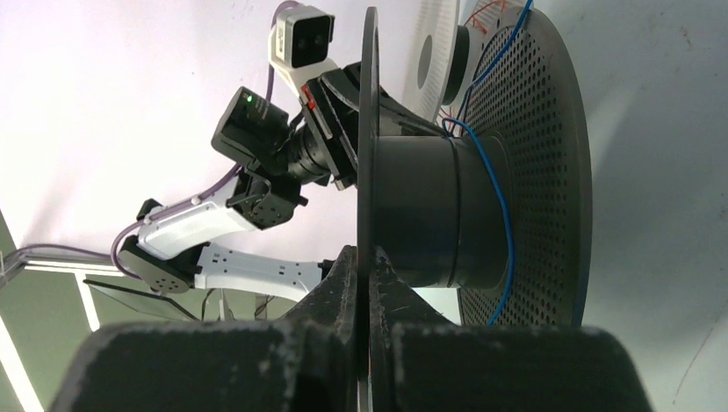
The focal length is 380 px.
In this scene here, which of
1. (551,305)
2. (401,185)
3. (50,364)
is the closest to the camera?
(551,305)

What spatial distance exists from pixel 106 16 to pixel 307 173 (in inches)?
24.56

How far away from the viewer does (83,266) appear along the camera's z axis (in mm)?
964

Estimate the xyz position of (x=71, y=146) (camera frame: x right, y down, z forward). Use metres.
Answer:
(-0.654, -0.133, 0.839)

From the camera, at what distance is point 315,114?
322mm

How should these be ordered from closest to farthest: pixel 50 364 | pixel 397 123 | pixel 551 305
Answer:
1. pixel 551 305
2. pixel 397 123
3. pixel 50 364

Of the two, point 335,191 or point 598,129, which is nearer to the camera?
point 598,129

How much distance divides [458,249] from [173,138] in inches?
32.65

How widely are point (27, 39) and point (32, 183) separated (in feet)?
1.097

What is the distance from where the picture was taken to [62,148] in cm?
83.9

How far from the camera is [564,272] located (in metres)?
0.129

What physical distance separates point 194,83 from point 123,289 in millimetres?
549

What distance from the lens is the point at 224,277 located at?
0.589 meters

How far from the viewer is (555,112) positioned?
5.35 inches

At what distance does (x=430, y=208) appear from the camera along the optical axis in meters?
0.174

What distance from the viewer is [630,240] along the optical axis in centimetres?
18.6

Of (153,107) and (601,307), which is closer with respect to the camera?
(601,307)

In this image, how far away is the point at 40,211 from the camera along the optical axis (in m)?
0.920

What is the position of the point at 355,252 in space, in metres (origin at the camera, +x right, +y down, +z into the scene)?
(-0.003, 0.016, 0.128)

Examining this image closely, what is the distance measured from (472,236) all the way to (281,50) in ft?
0.788

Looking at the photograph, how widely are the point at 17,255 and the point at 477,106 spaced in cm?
120.5

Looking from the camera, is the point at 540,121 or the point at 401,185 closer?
the point at 540,121

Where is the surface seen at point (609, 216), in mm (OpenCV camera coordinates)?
(133, 6, 203)
